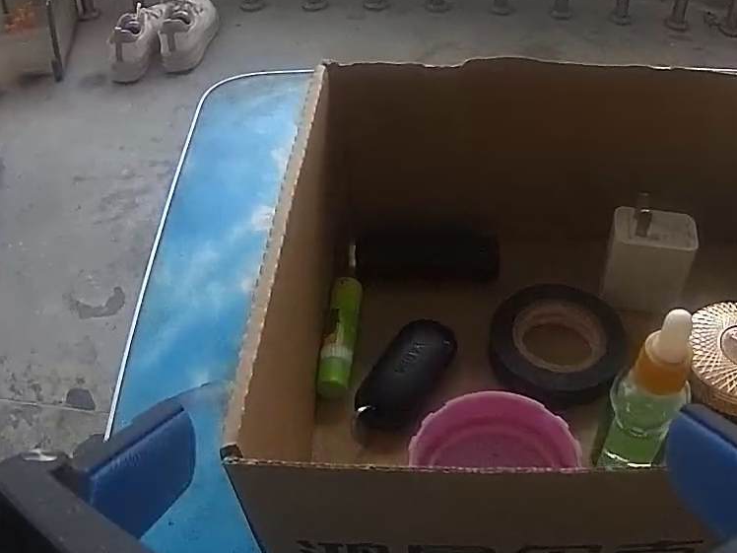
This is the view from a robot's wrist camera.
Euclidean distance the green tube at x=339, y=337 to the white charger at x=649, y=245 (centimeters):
14.7
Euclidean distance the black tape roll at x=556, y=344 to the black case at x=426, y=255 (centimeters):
7.8
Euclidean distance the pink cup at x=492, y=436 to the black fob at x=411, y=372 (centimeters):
4.7
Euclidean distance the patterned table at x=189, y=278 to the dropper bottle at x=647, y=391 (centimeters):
24.1
